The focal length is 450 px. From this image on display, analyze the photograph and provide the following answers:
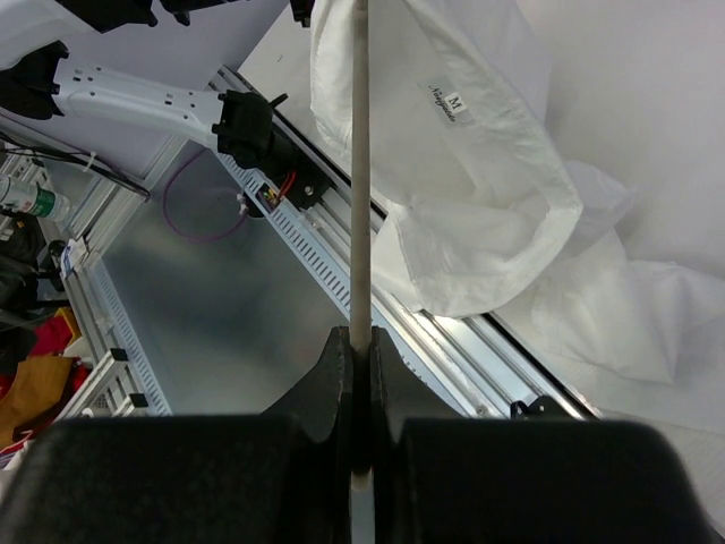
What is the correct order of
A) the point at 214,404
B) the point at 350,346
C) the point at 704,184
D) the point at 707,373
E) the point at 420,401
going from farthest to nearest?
the point at 214,404
the point at 704,184
the point at 707,373
the point at 350,346
the point at 420,401

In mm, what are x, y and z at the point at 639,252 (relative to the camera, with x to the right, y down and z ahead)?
(282, -26, 456)

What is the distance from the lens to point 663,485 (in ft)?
0.102

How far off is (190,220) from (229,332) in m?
0.242

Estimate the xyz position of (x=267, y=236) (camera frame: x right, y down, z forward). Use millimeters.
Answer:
(-158, -65, 706)

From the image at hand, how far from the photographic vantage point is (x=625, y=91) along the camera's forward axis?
498 mm

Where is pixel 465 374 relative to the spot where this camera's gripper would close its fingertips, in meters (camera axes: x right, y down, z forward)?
(0.115, 0.093, 0.363)

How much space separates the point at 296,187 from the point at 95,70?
294mm

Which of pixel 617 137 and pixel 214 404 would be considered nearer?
pixel 617 137

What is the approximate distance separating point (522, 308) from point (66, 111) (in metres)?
0.606

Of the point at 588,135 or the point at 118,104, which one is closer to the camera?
the point at 588,135

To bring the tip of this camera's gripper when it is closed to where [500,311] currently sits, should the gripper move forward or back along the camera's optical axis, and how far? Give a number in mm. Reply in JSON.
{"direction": "forward", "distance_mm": 355}

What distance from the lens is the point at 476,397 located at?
50.0 centimetres

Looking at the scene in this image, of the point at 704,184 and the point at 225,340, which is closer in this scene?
the point at 704,184

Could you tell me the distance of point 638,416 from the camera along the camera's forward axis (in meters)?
0.425

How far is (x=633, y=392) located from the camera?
0.430 metres

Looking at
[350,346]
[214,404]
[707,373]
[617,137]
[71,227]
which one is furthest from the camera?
[71,227]

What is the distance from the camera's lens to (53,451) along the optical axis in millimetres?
33

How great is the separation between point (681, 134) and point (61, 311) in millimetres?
2054

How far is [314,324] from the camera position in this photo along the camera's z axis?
24.68 inches

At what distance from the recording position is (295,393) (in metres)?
0.090

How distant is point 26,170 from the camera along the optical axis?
98.8 centimetres

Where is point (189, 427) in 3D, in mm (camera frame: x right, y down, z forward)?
(-14, 12, 34)

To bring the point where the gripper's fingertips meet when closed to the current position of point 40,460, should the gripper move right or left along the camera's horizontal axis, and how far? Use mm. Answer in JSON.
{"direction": "left", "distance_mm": 23}

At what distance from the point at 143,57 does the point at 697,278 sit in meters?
0.883

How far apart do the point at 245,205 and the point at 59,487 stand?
2.440 ft

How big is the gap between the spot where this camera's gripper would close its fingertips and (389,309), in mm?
428
